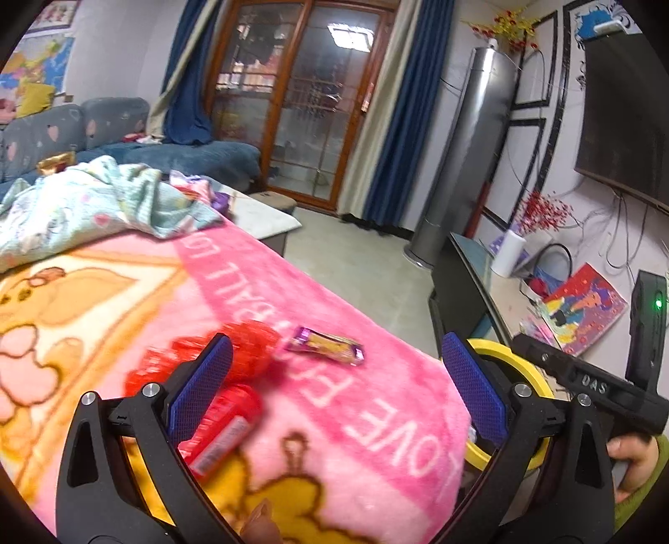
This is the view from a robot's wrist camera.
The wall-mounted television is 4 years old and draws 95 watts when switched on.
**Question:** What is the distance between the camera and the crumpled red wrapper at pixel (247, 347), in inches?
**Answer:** About 7.2 inches.

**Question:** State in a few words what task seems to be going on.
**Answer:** Picking up wrappers, perhaps to throw away.

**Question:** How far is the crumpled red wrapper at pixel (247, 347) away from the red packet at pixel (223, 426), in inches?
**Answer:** About 2.6 inches.

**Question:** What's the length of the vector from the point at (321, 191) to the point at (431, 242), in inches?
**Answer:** About 46.7 inches.

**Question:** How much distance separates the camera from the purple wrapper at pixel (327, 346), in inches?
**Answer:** About 9.8 inches.

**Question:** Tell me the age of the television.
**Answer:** The television is 4 years old.

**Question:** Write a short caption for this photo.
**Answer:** A gripper reaches over a pink cartoon blanket scattered with colorful wrappers in a living room.

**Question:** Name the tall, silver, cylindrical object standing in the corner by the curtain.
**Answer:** It looks like a floor-standing air conditioner.

